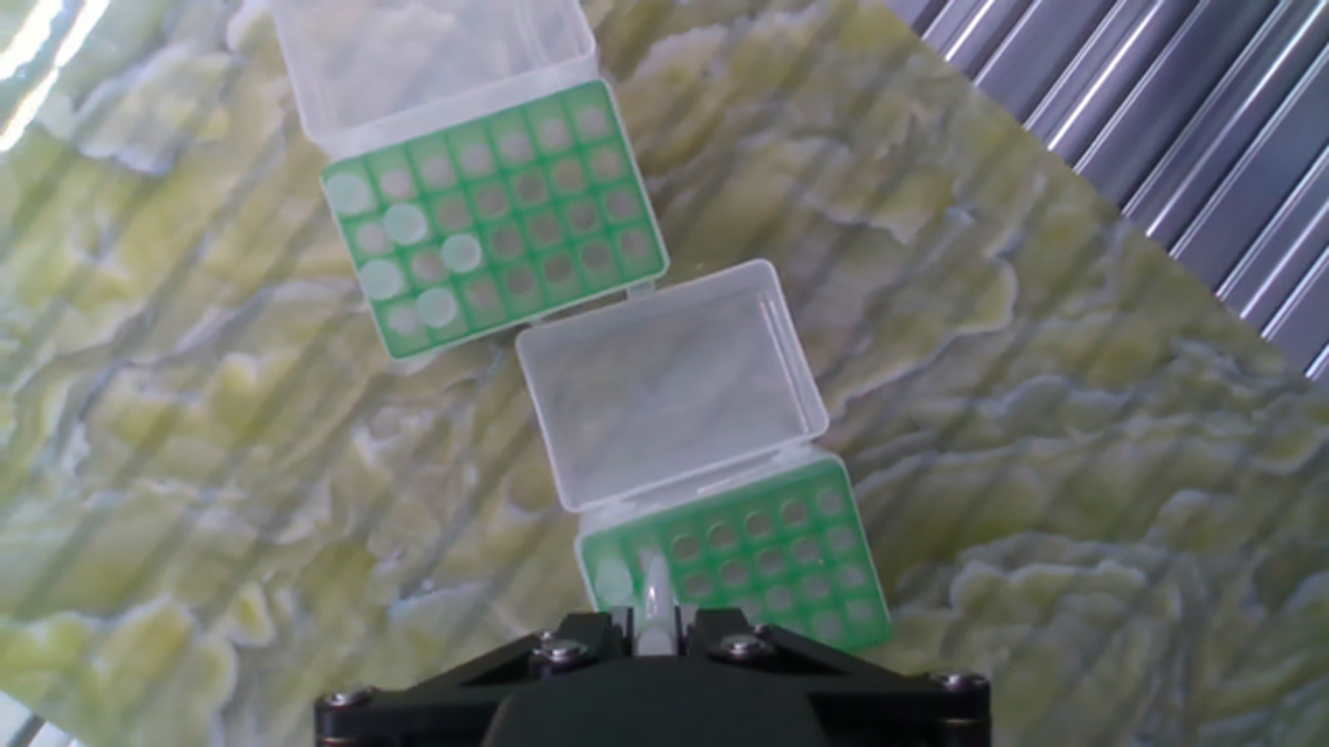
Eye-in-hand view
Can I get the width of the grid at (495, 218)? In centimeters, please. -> Something like 8.4 cm.
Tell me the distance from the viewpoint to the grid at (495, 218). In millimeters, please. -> I'd say 385 mm.
